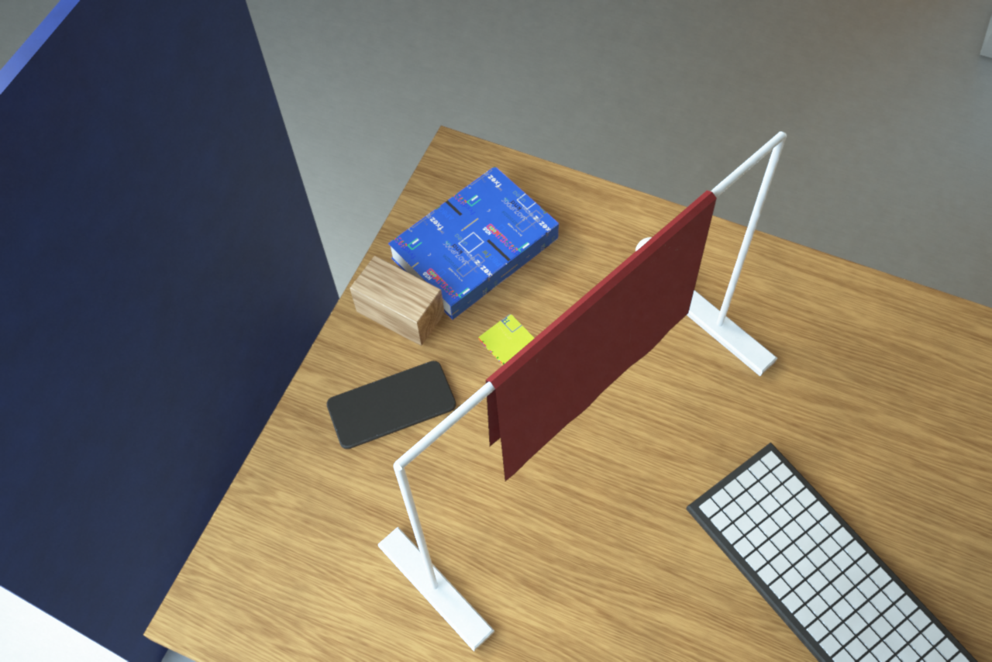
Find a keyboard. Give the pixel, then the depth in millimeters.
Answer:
(818,568), 1153 millimeters

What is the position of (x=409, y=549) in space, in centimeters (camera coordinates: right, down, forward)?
(-9.7, 24.6, 117.7)

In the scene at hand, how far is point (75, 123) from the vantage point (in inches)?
47.39

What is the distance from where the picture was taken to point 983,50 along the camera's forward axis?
2590 millimetres

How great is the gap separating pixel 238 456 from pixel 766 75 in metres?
1.575

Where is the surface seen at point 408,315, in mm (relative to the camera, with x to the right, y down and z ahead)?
(-106, -18, 1265)

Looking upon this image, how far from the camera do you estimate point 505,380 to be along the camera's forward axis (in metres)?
0.865

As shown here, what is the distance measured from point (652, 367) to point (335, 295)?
99.8 cm

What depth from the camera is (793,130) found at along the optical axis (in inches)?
98.93

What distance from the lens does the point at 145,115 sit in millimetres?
1322

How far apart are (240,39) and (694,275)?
0.779 meters

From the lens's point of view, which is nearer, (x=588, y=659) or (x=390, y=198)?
(x=588, y=659)

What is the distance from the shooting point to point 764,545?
116.4 centimetres

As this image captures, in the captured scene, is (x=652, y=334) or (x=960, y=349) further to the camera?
(x=960, y=349)

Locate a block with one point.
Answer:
(397, 300)

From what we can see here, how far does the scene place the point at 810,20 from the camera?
8.791 feet

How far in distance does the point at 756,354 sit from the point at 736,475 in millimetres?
162

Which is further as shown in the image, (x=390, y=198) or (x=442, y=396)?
(x=390, y=198)

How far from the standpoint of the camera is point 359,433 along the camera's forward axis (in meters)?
1.251
